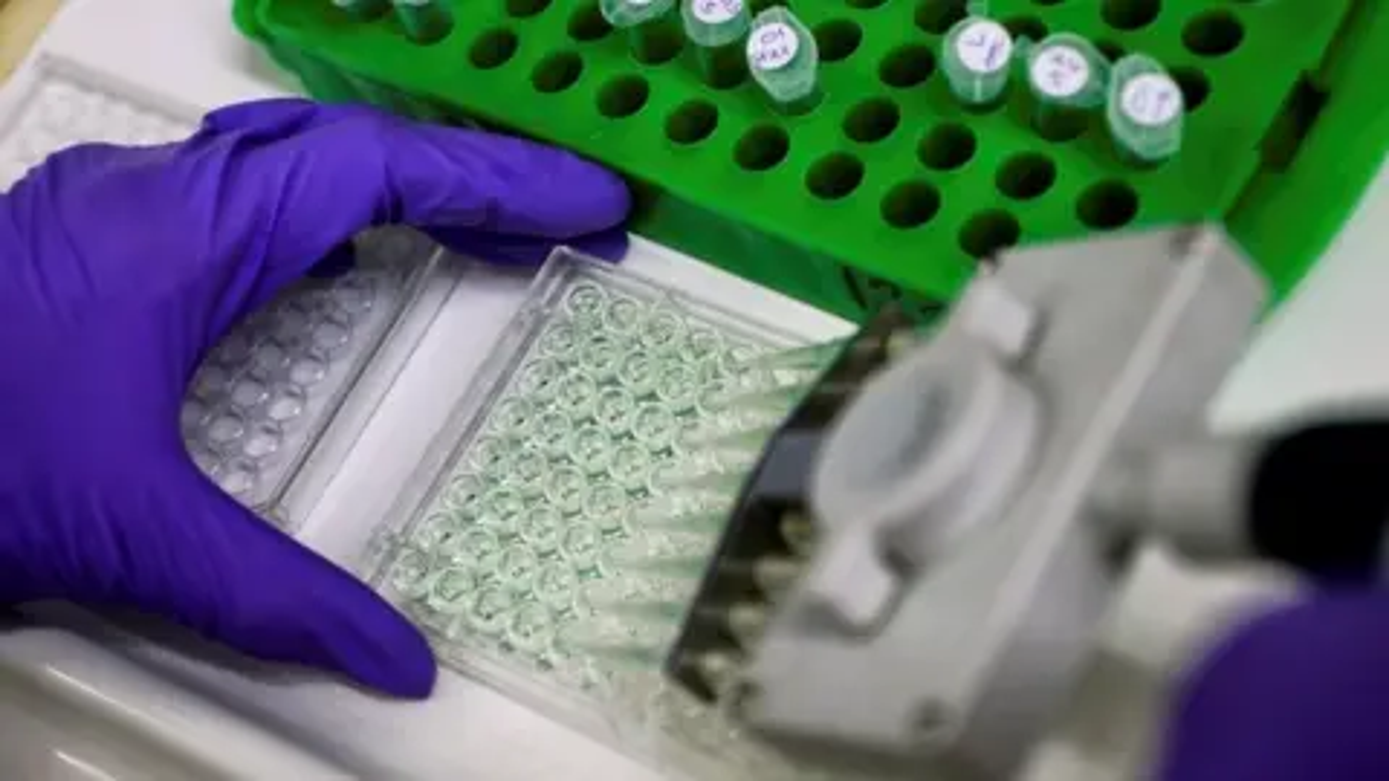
**What's the range from the camera to the sample tube at (1144, 111)? In cm, please.**
52.3 cm.

